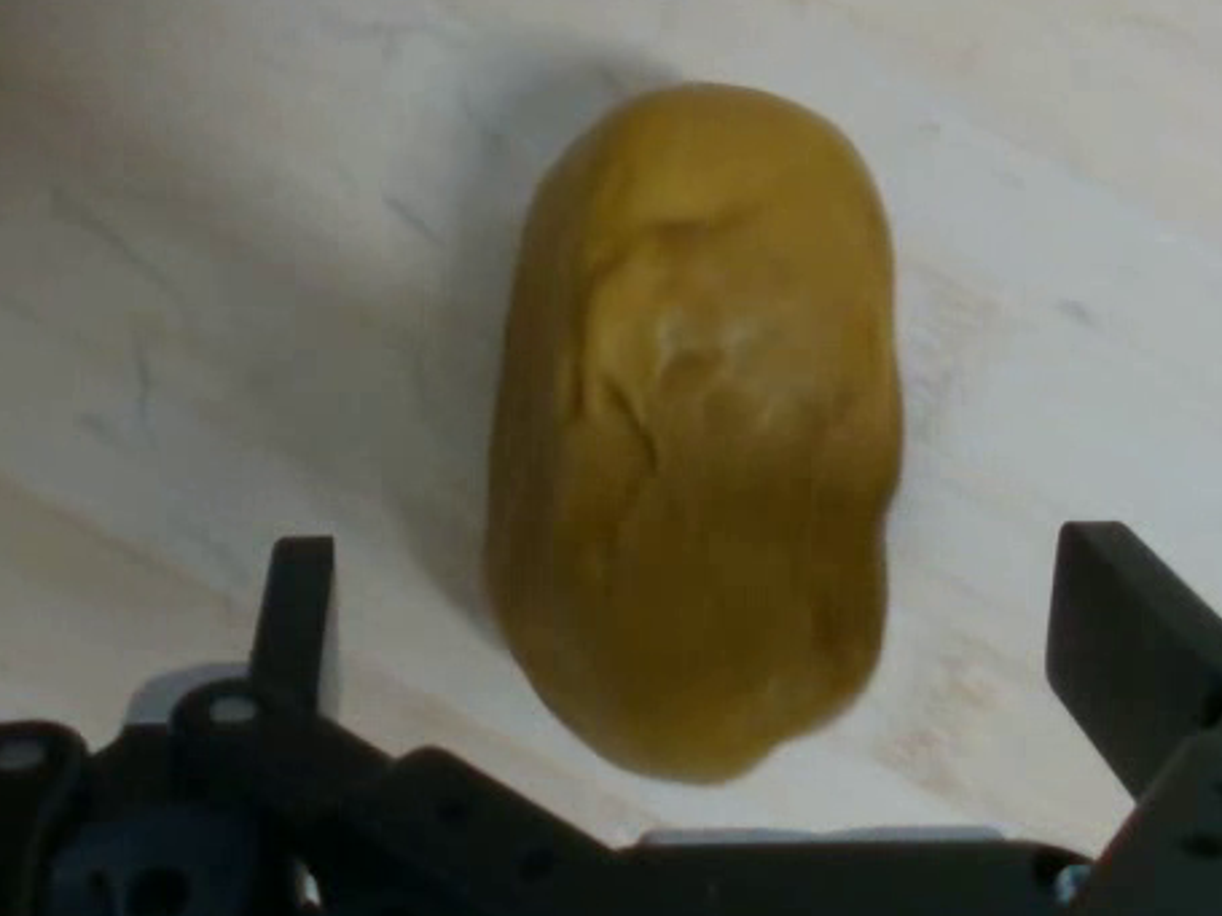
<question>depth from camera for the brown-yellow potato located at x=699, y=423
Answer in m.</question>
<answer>I'd say 0.202 meters.</answer>
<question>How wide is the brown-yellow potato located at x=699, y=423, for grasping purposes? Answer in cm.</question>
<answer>About 5.6 centimeters across.</answer>
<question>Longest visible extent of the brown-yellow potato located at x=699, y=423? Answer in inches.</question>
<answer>About 3.5 inches, I think.</answer>
